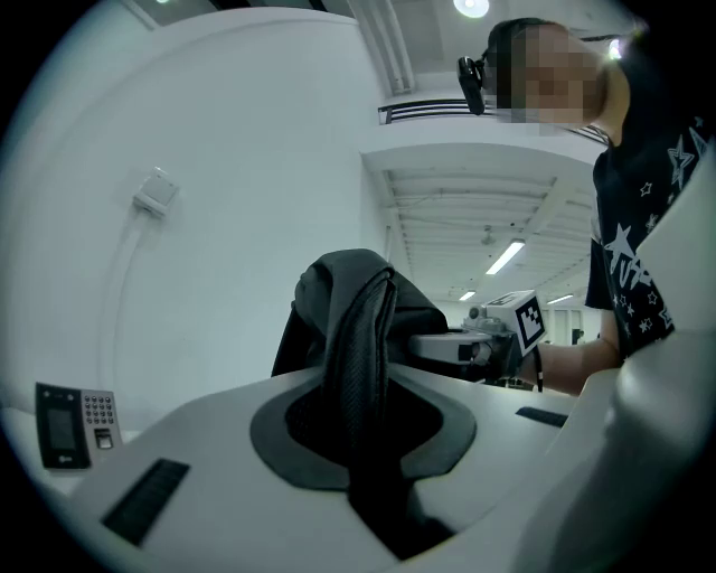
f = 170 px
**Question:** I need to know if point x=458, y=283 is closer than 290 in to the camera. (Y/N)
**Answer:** Y

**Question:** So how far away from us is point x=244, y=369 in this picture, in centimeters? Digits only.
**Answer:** 45

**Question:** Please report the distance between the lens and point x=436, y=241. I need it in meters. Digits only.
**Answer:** 2.73

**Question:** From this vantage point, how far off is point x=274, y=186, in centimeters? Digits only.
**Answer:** 53

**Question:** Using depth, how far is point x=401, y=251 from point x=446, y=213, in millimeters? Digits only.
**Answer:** 1177

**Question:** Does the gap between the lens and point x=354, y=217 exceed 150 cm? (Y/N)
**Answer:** N

